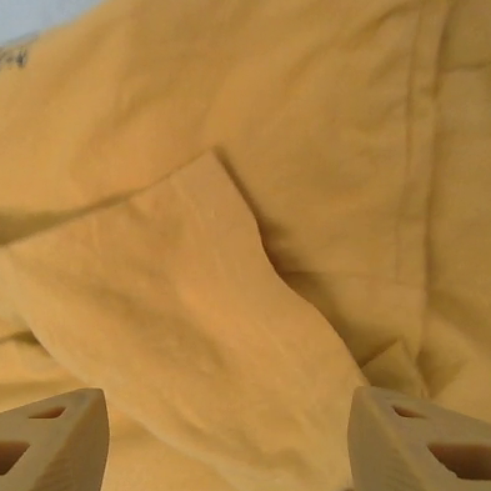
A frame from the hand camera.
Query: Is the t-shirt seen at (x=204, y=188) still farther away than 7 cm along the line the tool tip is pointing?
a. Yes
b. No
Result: a.
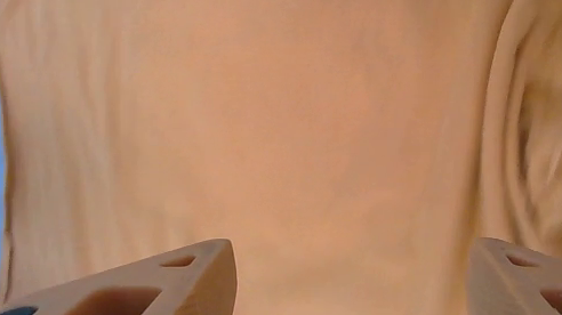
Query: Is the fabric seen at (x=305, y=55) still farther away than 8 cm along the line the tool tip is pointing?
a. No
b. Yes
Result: b.
